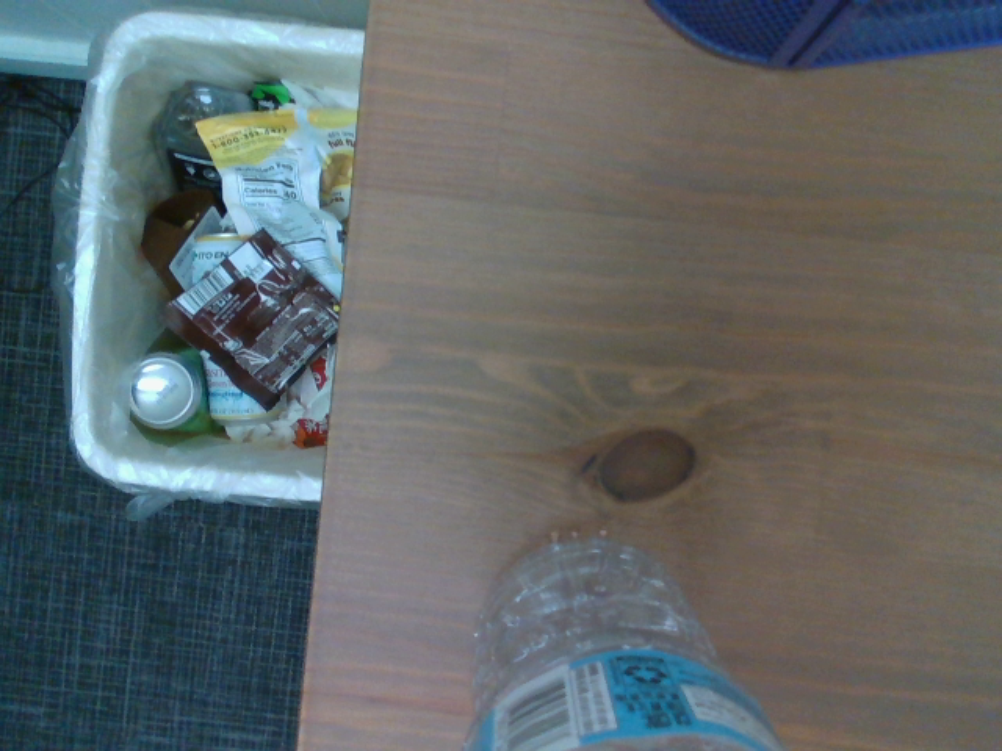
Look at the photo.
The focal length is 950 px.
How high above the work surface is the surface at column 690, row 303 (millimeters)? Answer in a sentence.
It's 0 mm up.
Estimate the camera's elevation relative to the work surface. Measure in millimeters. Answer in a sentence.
It's 280 mm up.
